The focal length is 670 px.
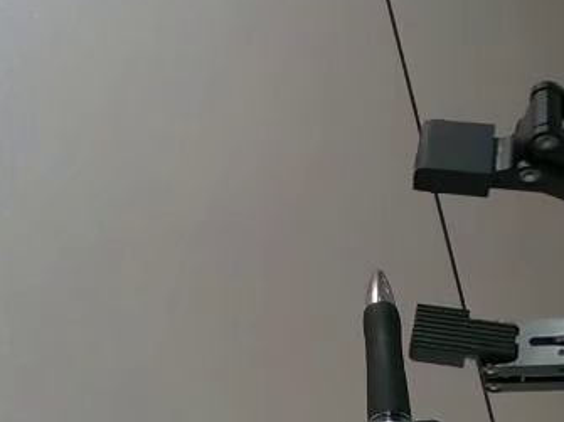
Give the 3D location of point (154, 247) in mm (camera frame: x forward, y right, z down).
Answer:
(384, -71, 21)

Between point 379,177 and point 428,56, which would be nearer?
point 379,177

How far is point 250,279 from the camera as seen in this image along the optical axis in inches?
16.22

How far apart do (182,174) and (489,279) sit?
0.891ft

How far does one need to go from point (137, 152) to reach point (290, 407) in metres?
0.180

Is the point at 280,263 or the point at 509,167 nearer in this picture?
the point at 509,167

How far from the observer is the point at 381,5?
0.508 metres

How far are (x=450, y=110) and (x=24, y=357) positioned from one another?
1.187 feet

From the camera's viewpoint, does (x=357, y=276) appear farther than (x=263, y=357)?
Yes

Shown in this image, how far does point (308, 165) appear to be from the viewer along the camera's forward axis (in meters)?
0.449

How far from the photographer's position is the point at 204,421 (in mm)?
382

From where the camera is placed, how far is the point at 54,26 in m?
0.375

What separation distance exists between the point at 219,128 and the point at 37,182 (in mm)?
111

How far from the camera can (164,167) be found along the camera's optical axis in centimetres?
39.5

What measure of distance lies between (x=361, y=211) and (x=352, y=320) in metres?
0.077

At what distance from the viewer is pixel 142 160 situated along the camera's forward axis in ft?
1.276

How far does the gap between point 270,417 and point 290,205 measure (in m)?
0.134

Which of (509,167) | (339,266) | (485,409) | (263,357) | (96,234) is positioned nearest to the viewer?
(509,167)

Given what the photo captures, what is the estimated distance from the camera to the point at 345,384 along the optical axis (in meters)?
0.437

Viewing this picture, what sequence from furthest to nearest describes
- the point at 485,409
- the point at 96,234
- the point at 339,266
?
the point at 485,409
the point at 339,266
the point at 96,234

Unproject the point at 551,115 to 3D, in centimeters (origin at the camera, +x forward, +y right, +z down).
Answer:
(13.7, 5.8, -2.1)

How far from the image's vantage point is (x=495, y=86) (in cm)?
56.9

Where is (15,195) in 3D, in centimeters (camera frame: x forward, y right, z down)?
(35.1, -13.2, -0.7)
